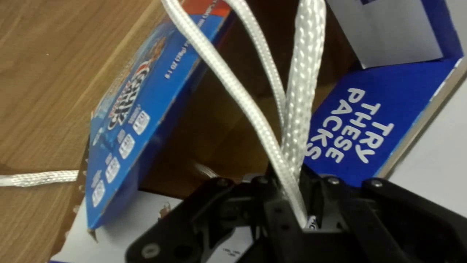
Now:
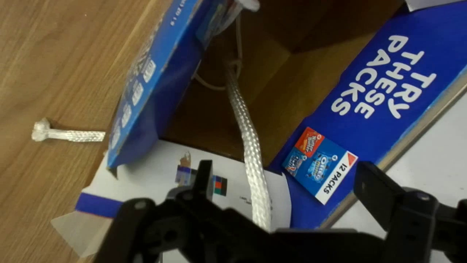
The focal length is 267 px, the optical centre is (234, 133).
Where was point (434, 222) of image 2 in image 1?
on the gripper
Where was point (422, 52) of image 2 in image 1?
[379, 104]
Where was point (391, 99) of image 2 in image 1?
[357, 145]
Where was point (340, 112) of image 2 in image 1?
[312, 156]
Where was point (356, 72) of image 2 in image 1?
[322, 119]
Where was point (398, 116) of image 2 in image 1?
[366, 161]
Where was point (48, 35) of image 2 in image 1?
[1, 73]
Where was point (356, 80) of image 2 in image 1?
[324, 127]
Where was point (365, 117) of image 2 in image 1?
[336, 161]
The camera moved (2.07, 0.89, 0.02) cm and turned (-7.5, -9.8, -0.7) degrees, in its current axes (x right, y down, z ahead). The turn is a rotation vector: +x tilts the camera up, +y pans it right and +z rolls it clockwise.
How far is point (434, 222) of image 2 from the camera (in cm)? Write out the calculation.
In image 1: it moves with the camera, so can't triangulate
Depth ≈ 9.2 cm
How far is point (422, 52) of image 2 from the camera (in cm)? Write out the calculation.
In image 1: (379, 104)
Lens distortion: small
With the camera's turn undone = (379, 104) rotated by (7.5, 9.8, 0.7) degrees = (450, 64)
Disparity in x = 450 - 422 = 28 px
Pixels from centre = 450 - 234 = 216 px
Depth = (focal length * move right - pixels from centre * move ahead) / disparity = (267 * 2.07 - 216 * 0.02) / 28 = (552.69 - 4.32) / 28 = 548.37 / 28 = 19.6 cm
